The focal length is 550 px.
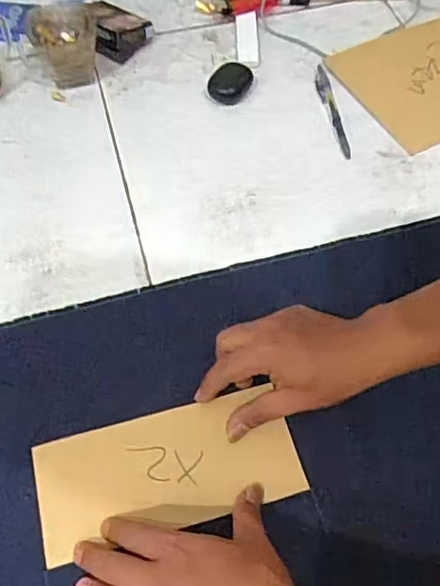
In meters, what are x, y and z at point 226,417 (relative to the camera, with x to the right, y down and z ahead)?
(0.005, 0.104, 0.459)

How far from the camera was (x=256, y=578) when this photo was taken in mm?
319

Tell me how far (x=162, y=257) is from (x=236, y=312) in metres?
0.091

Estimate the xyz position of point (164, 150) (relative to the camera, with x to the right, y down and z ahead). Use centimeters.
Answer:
(-6.3, -16.0, 62.0)

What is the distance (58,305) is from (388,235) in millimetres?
335

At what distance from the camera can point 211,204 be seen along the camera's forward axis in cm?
58.3

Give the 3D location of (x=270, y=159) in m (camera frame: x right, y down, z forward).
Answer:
(0.055, -0.146, 0.611)

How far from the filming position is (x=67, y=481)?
0.430 metres

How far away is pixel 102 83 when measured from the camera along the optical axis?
67.3 cm

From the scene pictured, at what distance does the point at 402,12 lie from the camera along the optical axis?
2.450ft

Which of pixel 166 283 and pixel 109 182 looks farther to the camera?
pixel 109 182

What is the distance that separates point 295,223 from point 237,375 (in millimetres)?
201

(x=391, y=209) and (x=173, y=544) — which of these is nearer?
(x=173, y=544)

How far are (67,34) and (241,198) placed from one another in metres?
0.292

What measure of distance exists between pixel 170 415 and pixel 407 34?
1.865 feet

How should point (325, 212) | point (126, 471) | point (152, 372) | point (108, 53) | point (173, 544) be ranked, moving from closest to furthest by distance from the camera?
1. point (173, 544)
2. point (126, 471)
3. point (152, 372)
4. point (325, 212)
5. point (108, 53)

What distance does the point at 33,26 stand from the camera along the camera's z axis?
24.74 inches

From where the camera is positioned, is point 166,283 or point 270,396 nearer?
point 270,396

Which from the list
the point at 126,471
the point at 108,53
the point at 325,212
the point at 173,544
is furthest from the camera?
the point at 108,53

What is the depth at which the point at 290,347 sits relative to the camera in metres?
0.420

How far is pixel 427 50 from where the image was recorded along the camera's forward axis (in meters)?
0.700

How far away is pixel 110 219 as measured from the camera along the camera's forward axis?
0.580 m

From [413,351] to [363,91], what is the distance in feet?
1.302
